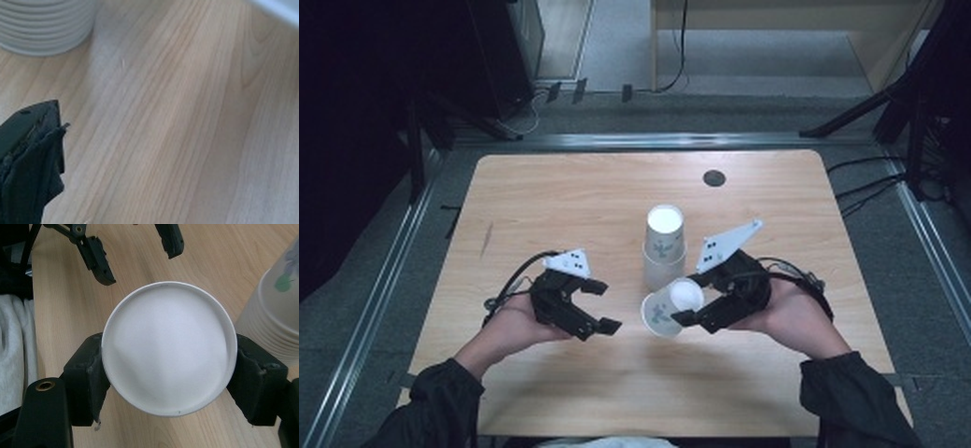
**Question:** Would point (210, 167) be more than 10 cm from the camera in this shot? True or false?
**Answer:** true

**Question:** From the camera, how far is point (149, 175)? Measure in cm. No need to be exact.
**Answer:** Roughly 18 cm.

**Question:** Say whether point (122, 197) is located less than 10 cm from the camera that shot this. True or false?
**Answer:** false

